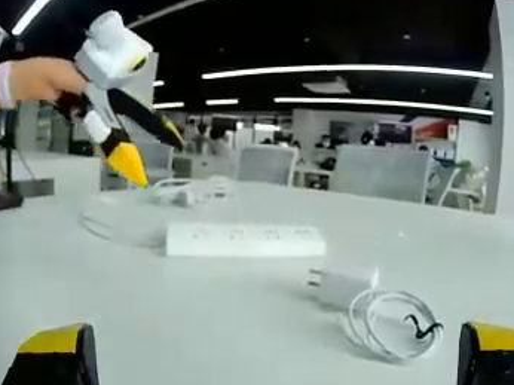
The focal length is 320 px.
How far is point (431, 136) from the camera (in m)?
4.151
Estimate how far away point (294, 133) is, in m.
4.946
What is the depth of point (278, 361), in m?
0.184
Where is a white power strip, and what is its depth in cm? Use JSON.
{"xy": [187, 238], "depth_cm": 38.0}
